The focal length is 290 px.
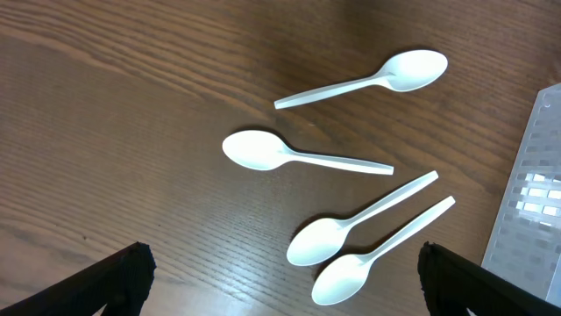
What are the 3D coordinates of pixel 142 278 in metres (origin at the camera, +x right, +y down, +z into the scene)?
(-0.045, 0.038, 0.090)

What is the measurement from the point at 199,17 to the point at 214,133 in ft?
0.394

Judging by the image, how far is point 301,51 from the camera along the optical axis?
28.7 centimetres

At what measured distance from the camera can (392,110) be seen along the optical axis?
284mm

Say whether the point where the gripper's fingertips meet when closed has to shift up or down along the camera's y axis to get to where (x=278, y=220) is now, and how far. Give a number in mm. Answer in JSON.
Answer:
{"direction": "down", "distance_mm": 29}

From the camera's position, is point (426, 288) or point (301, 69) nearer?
point (426, 288)

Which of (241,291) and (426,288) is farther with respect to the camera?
(241,291)

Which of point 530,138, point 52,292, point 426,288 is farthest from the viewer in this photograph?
point 530,138

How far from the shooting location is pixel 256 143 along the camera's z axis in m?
0.277

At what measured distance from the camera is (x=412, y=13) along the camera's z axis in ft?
0.933

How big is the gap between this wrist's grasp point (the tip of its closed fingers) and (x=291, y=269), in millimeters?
206

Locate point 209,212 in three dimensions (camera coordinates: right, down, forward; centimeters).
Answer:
(-7.3, 5.5, 28.8)

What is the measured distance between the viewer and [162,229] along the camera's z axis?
0.289 m

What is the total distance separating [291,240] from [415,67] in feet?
0.682

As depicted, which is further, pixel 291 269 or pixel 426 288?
pixel 291 269

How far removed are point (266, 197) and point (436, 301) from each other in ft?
0.694

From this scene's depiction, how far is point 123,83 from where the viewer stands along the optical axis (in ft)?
0.957

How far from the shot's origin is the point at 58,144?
29.3 cm

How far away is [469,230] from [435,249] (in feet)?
0.799

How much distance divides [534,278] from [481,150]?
0.393 feet

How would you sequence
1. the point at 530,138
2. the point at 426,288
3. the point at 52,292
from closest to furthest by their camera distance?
the point at 52,292 < the point at 426,288 < the point at 530,138

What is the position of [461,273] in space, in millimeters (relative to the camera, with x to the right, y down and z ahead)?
(46, 30, 73)

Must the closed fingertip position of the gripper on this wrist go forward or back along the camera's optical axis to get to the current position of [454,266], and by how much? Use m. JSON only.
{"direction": "back", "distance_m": 0.019}

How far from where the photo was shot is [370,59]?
0.285 m

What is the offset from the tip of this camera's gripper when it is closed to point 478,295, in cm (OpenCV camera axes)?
(4.8, -0.1, -2.8)

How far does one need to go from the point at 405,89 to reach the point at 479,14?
0.108 m

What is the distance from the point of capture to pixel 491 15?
0.282 metres
